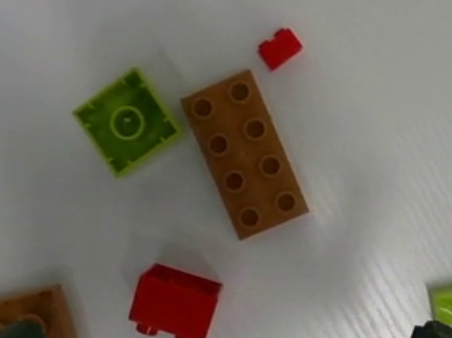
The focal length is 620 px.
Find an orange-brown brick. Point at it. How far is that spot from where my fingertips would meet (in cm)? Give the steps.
Where the fingertips would meet: pixel (225, 333), depth ≈ 14.9 cm
Orange-brown brick: pixel (227, 113), depth ≈ 25.2 cm
Forward = object depth - fingertip depth = 25.2 - 14.9 = 10.3 cm
Right of the fingertips ≈ -0.1 cm
Down from the fingertips ≈ -7.4 cm
Straight-line distance = √(forward² + right² + down²) = √(10.3² + (-0.1)² + (-7.4)²) = 12.7 cm
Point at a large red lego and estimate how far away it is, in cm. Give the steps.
Pixel: (174, 299)
Edge pixels: (136, 294), (211, 318)
Apparent span = √((211 - 136)² + (318 - 294)²) = 79 px
Actual span ≈ 3.0 cm
Depth = focal length · actual span / apparent span = 620 · 3.0 / 79 = 23.5 cm
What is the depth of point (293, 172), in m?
0.262
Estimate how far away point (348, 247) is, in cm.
26.4
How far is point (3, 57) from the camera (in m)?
0.263
